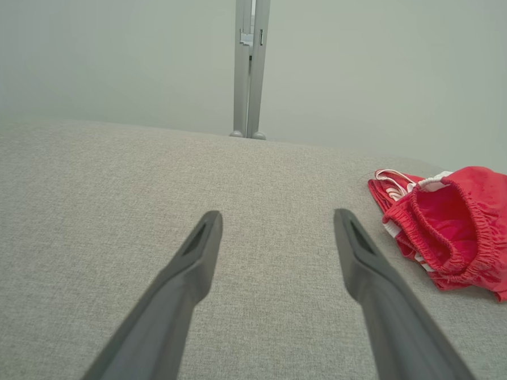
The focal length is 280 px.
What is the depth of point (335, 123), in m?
0.726
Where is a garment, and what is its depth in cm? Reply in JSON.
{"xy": [498, 249], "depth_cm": 25.0}
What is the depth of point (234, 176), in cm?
39.6
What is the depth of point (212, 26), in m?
0.616
